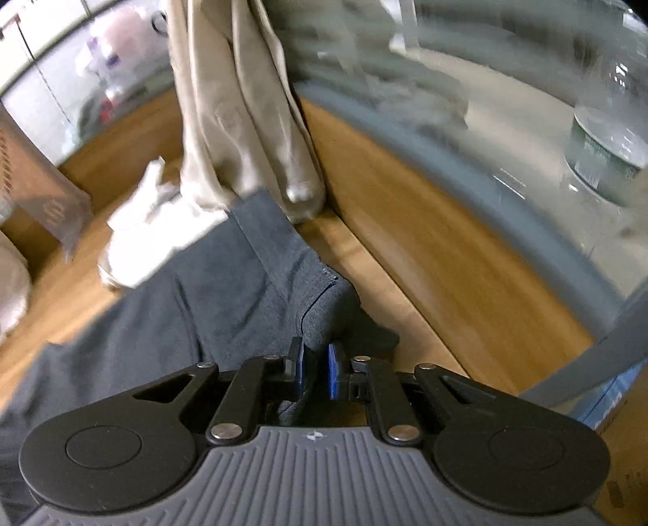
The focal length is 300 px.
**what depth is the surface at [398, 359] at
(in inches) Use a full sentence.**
Along the camera's viewing axis, the surface at [398, 359] is 8.2 in out.

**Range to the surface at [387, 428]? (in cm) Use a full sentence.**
The estimated depth of the surface at [387, 428] from the camera is 5.8 cm.

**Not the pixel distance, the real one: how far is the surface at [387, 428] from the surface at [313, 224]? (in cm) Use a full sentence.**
Measured in 3D, the distance from the surface at [387, 428] to the surface at [313, 224] is 26.4 cm.

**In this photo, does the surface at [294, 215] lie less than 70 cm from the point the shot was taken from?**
yes

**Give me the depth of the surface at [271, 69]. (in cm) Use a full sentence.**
The estimated depth of the surface at [271, 69] from the camera is 20.9 cm.

